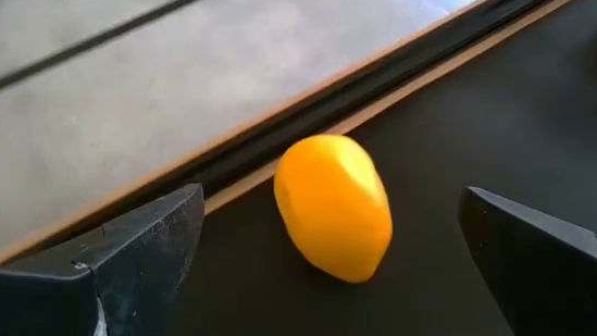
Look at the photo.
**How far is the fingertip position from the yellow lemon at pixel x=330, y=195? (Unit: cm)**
5.7 centimetres

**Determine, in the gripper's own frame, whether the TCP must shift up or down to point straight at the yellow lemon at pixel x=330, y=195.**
down

